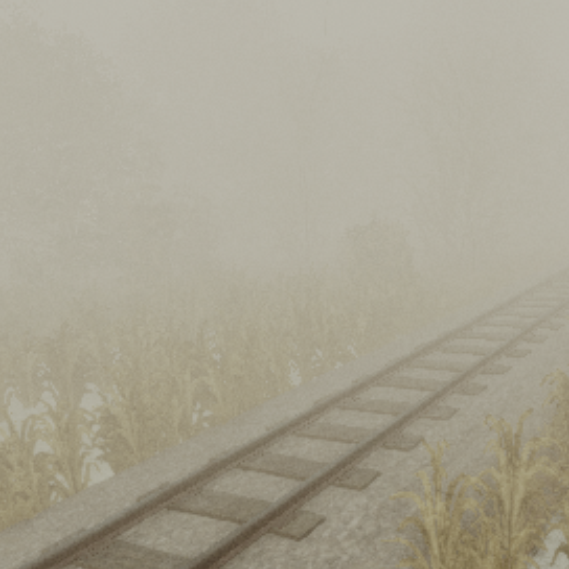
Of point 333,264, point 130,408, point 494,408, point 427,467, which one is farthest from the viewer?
point 333,264

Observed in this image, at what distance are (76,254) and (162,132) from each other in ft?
48.7

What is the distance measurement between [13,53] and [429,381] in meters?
22.1

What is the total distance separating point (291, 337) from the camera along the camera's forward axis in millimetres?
14952

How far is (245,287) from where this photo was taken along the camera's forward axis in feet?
66.6

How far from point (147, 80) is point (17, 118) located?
14.5 m

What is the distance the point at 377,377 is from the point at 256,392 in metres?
2.32

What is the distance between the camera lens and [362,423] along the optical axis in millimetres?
10347

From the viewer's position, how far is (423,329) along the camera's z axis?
16899 mm

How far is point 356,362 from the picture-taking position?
1448 centimetres

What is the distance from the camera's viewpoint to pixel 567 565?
24.2 feet

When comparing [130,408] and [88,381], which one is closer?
[130,408]

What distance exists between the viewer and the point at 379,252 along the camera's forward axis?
947 inches

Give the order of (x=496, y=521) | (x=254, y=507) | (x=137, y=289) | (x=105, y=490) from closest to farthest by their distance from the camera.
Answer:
(x=496, y=521)
(x=254, y=507)
(x=105, y=490)
(x=137, y=289)

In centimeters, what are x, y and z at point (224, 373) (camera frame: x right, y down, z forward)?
(-97, 160, 1249)

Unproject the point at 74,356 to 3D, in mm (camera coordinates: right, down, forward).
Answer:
(-4251, 1511, 15162)

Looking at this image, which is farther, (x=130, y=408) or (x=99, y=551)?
(x=130, y=408)

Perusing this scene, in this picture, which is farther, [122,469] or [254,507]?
[122,469]

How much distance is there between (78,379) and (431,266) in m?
16.5

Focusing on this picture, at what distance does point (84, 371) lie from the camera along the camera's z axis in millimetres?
16508

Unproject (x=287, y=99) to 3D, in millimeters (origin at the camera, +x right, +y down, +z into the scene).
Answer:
(333, -8259, 30203)

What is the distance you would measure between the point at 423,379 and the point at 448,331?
3.02 meters
